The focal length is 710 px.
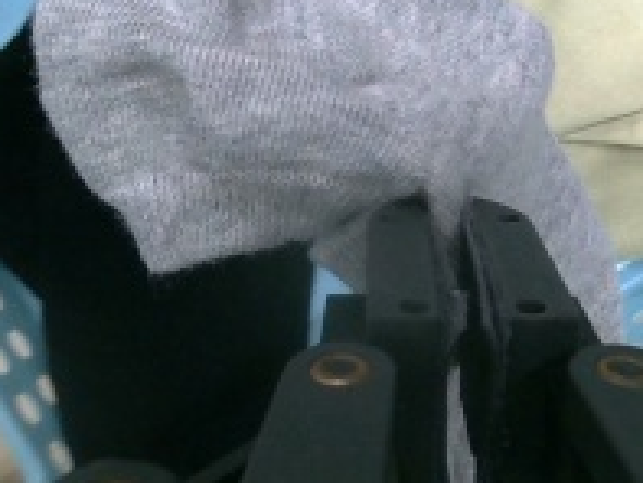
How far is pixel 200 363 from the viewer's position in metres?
0.218

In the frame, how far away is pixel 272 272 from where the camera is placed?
0.723 ft

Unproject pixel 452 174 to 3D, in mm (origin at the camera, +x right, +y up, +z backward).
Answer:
(21, 11, -114)

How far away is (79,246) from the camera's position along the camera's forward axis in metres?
0.205

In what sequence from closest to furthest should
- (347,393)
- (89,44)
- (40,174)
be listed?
(347,393) → (89,44) → (40,174)

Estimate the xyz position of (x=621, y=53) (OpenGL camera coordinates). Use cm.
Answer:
(9.7, 6.0, -21.9)

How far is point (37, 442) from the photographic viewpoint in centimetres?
18.5

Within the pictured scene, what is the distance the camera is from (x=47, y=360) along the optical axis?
0.686ft

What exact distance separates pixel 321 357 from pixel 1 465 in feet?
0.614

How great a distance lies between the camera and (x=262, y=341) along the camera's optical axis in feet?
0.728

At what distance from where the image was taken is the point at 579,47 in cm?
22.0

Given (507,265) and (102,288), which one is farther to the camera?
(102,288)

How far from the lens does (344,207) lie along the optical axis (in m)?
0.119

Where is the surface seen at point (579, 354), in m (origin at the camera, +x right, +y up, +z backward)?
(0.028, -0.012, -0.074)

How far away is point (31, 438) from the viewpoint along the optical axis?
184mm

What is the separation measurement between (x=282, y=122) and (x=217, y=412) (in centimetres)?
13.6

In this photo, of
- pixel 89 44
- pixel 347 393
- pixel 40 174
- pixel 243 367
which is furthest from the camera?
pixel 243 367

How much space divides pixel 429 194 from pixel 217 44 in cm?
4.0

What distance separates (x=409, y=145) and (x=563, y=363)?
44 millimetres

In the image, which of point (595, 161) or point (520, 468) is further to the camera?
point (595, 161)

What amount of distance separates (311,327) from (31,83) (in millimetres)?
107

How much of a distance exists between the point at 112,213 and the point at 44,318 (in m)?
0.036

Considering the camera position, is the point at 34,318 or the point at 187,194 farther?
the point at 34,318
